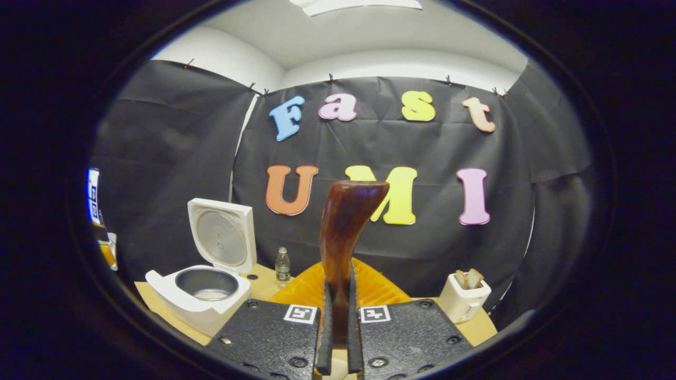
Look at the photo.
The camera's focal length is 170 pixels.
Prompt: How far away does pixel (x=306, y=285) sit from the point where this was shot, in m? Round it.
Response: 0.09 metres

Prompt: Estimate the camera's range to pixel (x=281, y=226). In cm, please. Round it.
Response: 84 centimetres

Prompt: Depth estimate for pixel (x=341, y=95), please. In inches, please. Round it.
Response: 34 inches

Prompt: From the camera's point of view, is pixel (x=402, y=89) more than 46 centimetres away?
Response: Yep

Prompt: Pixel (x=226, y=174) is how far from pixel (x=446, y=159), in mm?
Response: 1238 millimetres

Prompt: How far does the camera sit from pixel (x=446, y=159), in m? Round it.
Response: 0.68 metres

